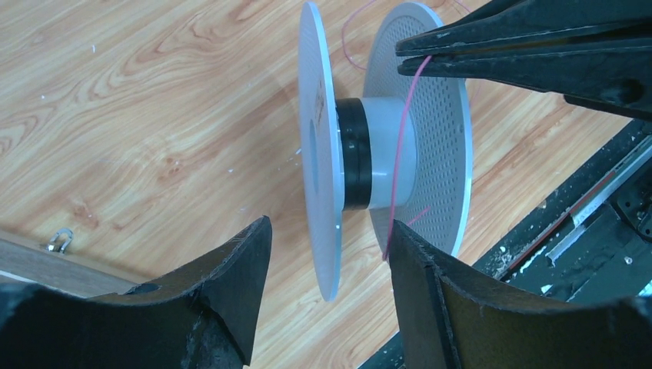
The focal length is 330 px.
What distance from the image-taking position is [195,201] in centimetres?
32.2

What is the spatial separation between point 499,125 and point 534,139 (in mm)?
47

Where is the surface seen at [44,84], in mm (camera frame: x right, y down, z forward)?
(-269, -97, 308)

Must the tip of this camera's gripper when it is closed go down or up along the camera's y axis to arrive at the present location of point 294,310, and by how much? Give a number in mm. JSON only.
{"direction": "down", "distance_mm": 105}

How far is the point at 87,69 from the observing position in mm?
314

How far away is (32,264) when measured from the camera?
277 millimetres

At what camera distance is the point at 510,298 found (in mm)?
69

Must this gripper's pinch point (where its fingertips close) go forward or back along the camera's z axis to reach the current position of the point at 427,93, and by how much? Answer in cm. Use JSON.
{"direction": "forward", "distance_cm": 2.9}

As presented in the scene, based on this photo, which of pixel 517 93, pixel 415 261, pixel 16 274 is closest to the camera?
pixel 415 261

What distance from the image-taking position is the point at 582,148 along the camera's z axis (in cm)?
38.8

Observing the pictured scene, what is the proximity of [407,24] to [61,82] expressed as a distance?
321 millimetres

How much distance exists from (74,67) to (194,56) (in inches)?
4.35

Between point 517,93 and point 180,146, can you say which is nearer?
point 180,146

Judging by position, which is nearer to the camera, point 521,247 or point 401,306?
point 401,306

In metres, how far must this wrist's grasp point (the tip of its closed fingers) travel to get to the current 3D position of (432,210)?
0.070

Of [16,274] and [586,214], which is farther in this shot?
[586,214]

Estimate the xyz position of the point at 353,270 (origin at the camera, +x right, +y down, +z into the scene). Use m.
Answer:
(0.022, 0.085, 0.341)

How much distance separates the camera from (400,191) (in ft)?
0.690

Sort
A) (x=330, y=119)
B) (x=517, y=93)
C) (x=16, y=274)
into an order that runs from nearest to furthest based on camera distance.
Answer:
1. (x=330, y=119)
2. (x=16, y=274)
3. (x=517, y=93)

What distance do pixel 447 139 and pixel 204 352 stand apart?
0.141 meters

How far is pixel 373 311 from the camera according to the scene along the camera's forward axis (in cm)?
34.2

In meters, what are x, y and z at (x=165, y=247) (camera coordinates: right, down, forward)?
(-0.159, 0.057, 0.316)

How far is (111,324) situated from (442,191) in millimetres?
158

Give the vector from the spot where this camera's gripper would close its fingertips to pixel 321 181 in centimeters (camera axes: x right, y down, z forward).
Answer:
(-0.4, -2.0, 2.3)

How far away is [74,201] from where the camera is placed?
30.6 cm

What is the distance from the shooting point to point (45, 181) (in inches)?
11.96

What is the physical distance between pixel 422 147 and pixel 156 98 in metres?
0.266
